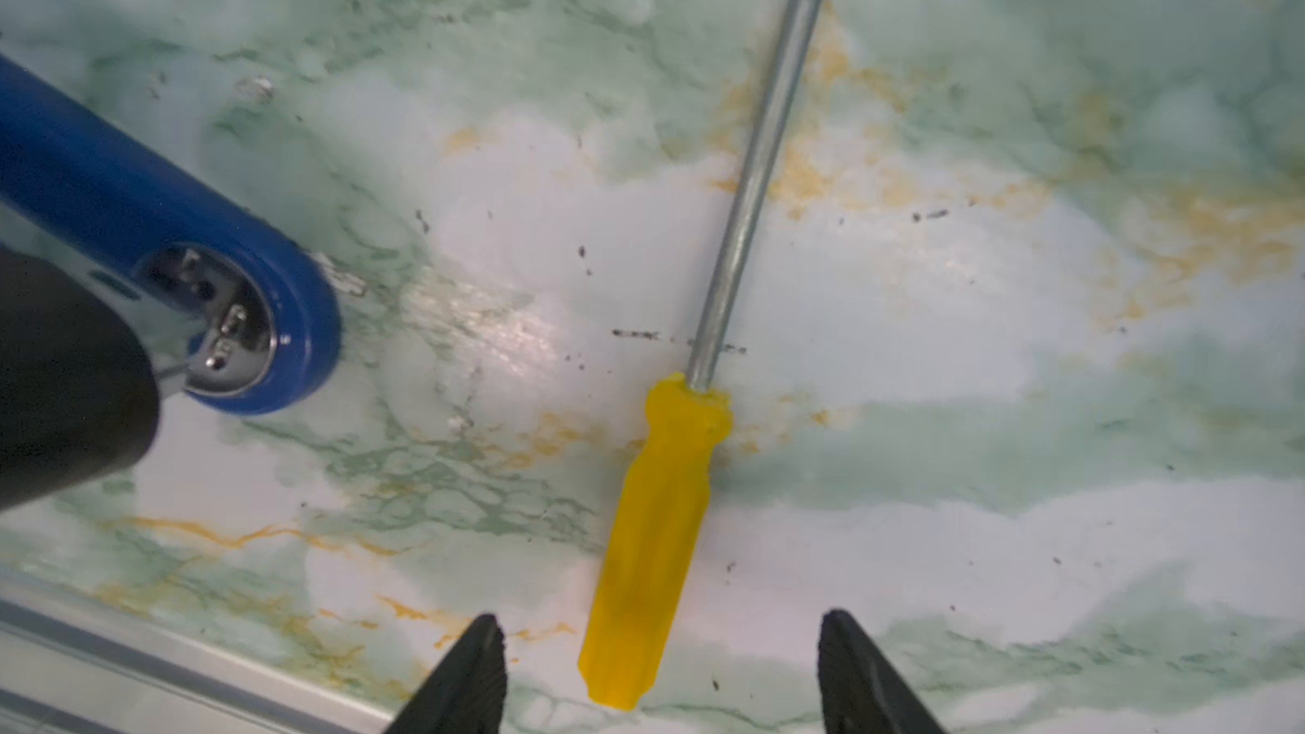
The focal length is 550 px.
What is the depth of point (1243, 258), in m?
0.096
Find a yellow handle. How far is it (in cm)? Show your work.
Pixel: (661, 510)
Edges: (601, 704), (695, 393)
Size in the image = √((695 − 601)² + (704 − 393)²) = 325 px
Physical size ≈ 6.5 cm
Distance = focal length × physical size ÷ size in the image = 550 × 6.5 ÷ 325 = 11.0 cm
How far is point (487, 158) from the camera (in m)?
0.096
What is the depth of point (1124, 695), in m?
0.125
